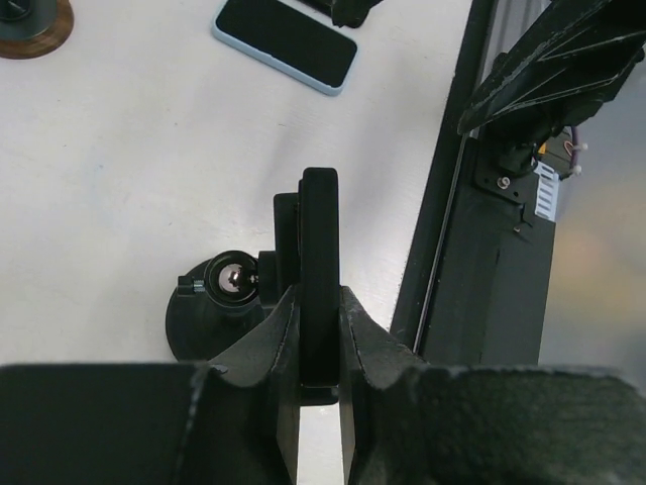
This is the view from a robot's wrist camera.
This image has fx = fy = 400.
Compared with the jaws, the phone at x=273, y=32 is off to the left.
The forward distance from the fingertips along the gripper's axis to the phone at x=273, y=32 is 0.36m.
